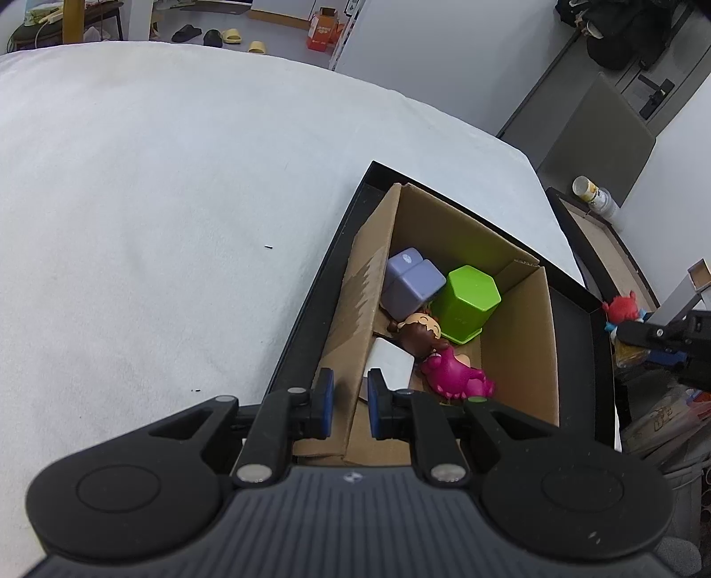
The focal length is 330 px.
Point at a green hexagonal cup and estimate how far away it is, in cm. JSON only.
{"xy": [467, 303], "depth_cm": 23.5}
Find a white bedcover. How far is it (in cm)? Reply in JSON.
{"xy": [155, 200], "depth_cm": 25.6}
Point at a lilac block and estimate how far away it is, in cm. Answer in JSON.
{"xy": [410, 282], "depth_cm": 24.1}
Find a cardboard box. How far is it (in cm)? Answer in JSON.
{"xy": [525, 337], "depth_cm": 23.4}
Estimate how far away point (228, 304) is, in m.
0.235
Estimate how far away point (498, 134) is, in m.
1.452
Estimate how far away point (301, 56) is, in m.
1.559
